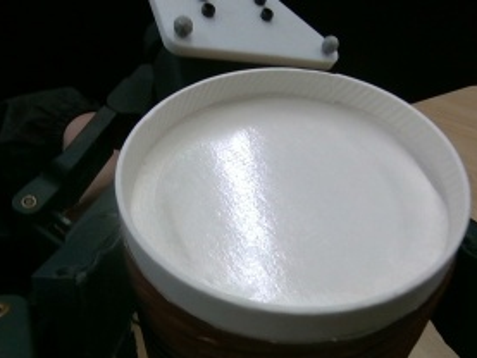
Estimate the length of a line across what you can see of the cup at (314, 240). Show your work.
Real size: about 5.6 cm
Endpoints: (126, 240), (460, 240)
Size in the image = 460 - 126 = 334 px
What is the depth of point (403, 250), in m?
0.065
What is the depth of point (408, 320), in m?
0.061
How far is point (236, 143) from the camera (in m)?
0.081
